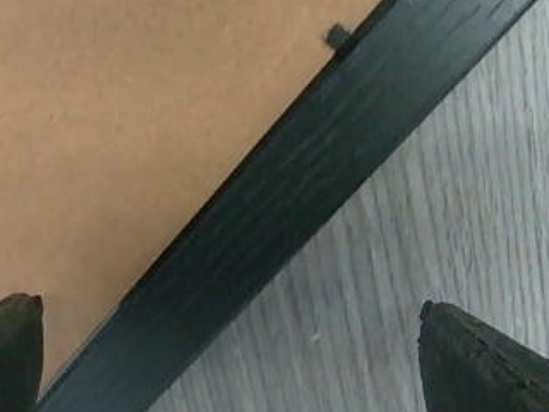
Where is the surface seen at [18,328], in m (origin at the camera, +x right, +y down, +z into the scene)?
(-0.046, 0.022, 0.129)

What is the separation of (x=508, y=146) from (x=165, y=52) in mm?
73

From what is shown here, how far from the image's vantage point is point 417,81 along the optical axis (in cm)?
13.3

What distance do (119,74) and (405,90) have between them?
0.055 m

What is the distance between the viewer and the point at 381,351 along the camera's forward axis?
0.173 m

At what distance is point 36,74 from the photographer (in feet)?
0.480

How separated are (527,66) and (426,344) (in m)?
0.060

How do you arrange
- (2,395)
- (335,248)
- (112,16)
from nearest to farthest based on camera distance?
(2,395) < (112,16) < (335,248)

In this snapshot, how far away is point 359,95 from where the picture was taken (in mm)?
135

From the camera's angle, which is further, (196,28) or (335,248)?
(335,248)

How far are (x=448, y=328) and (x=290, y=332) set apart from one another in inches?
2.12

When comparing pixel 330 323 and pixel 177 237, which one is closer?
pixel 177 237

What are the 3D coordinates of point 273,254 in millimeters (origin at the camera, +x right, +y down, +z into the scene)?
(0, 10, 145)

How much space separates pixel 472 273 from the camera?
6.51 inches

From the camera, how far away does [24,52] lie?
0.145 meters

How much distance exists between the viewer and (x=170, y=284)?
0.152 metres

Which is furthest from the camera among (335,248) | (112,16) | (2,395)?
(335,248)

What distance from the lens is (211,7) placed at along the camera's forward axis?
0.139m

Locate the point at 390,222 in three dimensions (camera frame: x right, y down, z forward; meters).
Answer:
(0.025, 0.004, 0.165)

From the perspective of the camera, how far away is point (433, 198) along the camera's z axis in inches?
6.38

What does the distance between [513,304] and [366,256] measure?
0.034 m

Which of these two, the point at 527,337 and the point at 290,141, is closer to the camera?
the point at 290,141
